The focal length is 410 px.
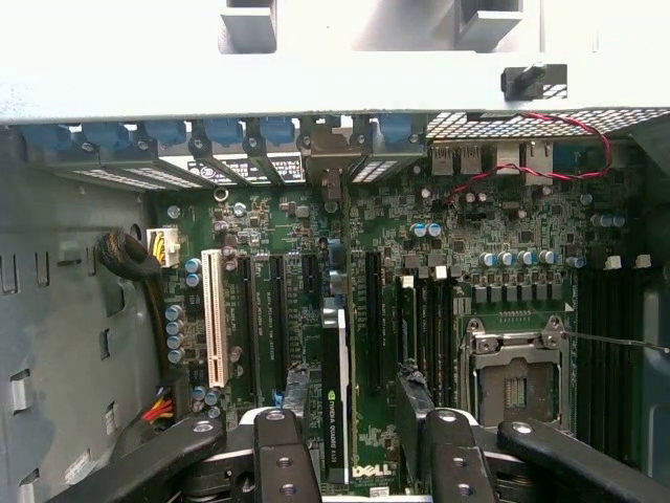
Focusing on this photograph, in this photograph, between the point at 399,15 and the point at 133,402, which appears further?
the point at 399,15

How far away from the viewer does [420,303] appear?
0.268 m

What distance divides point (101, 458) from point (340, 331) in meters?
0.132

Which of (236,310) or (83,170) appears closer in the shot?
(83,170)

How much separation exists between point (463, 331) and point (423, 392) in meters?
0.156

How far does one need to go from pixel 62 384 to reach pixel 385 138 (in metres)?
0.167

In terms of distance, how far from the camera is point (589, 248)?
0.904ft

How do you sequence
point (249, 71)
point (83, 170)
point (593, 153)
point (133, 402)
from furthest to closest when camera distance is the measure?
point (593, 153) → point (133, 402) → point (83, 170) → point (249, 71)

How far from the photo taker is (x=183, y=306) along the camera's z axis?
266 mm

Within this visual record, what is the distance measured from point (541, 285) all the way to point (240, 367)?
205mm

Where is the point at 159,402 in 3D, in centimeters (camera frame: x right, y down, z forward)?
(-10.1, 8.5, 23.8)

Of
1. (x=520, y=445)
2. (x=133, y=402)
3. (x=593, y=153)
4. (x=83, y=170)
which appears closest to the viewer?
(x=520, y=445)

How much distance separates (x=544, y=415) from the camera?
280mm

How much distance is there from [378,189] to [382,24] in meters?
0.112

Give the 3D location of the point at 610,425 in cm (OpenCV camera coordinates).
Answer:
(19.2, 11.7, 28.2)

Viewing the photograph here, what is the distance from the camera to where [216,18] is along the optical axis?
0.873 ft

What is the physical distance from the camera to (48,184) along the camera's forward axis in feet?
0.547

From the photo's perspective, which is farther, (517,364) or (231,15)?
(517,364)

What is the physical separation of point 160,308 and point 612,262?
29.0 cm

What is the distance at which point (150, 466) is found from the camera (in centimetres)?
8.1

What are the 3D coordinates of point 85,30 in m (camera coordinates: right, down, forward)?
(-0.161, -0.146, 0.264)

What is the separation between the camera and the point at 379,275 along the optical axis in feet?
0.862

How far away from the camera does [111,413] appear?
0.211 m
